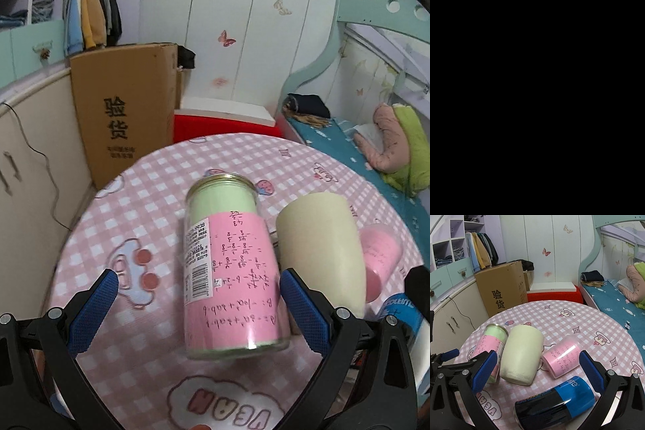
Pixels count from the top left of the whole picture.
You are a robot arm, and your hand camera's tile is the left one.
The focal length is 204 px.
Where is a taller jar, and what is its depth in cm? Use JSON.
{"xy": [228, 265], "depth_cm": 11.1}
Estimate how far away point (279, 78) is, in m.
1.20
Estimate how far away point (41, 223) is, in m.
0.65
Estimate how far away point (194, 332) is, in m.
0.10
